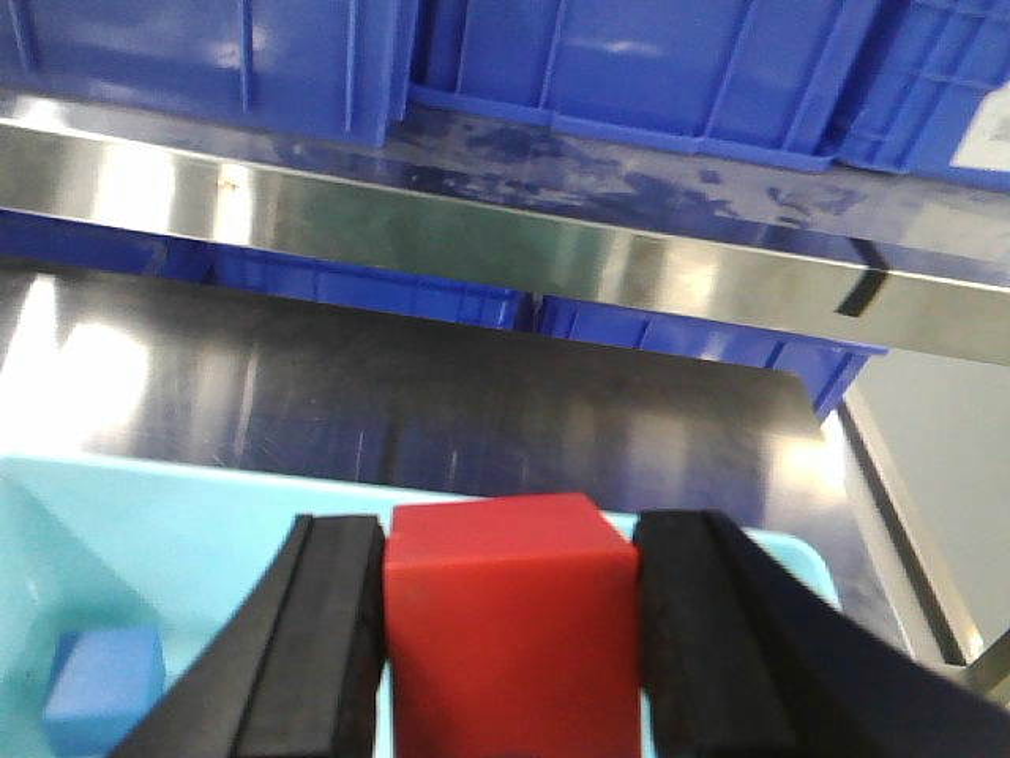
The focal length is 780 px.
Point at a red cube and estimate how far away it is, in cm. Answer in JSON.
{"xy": [513, 607], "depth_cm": 10.0}
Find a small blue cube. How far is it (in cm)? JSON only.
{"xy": [106, 679], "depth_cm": 28.7}
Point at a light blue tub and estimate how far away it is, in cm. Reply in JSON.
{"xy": [114, 540], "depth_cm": 30.5}
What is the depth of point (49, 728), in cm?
27.7
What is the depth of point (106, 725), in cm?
28.5
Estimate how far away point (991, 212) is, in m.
0.63
